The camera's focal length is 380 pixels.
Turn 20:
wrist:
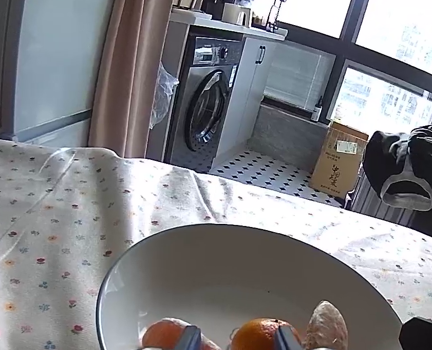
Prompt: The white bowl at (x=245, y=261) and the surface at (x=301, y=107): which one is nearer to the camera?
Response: Of the white bowl at (x=245, y=261) and the surface at (x=301, y=107), the one in front from the camera's view is the white bowl at (x=245, y=261).

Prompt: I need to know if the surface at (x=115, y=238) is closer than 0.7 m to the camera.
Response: Yes.

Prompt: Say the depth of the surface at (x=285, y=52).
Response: The surface at (x=285, y=52) lies at roughly 2.75 m from the camera.

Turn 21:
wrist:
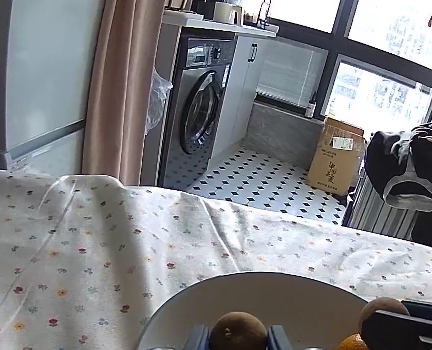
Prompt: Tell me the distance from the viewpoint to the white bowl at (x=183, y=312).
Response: The camera is separated from the white bowl at (x=183, y=312) by 0.23 m.

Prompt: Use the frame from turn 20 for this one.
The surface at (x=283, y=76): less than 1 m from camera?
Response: No.

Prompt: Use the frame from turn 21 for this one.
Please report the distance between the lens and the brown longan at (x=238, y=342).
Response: The camera is separated from the brown longan at (x=238, y=342) by 0.12 m.

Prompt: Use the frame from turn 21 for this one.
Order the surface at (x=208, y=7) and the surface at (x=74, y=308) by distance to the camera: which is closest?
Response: Comparing how far the surface at (x=208, y=7) and the surface at (x=74, y=308) are from the camera, the nearer is the surface at (x=74, y=308).

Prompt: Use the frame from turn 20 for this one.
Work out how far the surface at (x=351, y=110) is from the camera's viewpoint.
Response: In camera coordinates, the surface at (x=351, y=110) has a depth of 2.68 m.

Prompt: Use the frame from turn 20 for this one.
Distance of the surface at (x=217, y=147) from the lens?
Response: From where the picture was taken, the surface at (x=217, y=147) is about 2.26 m away.

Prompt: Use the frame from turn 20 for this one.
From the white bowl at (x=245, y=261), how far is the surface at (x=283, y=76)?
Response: The real-world distance between the white bowl at (x=245, y=261) and the surface at (x=283, y=76) is approximately 2.69 m.

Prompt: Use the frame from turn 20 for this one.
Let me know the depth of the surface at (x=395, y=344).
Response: The surface at (x=395, y=344) has a depth from the camera of 0.22 m.

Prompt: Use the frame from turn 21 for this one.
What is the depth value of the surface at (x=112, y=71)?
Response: The surface at (x=112, y=71) sits 1.10 m from the camera.

